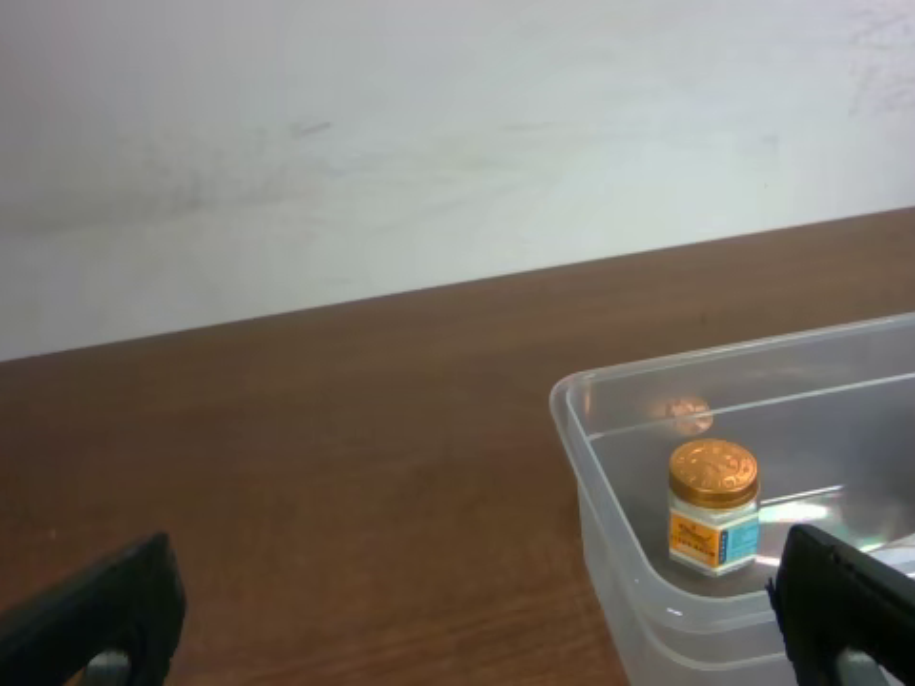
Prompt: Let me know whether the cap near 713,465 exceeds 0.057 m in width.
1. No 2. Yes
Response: 1.

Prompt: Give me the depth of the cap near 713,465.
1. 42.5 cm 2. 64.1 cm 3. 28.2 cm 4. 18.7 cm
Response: 3.

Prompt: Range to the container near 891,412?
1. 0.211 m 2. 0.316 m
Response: 2.

